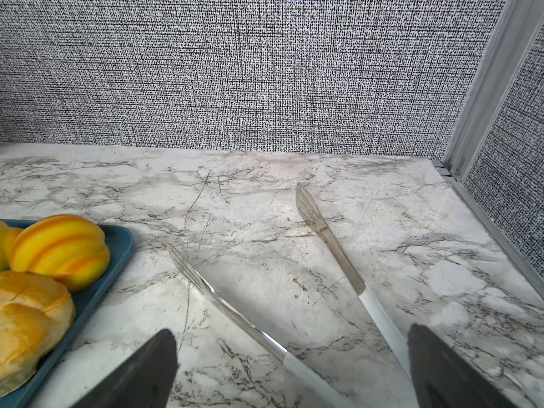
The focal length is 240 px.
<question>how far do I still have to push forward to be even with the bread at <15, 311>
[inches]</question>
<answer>roughly 2.0 inches</answer>
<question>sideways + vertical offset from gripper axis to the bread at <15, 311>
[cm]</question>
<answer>18.6 centimeters to the left, then 4.2 centimeters down</answer>
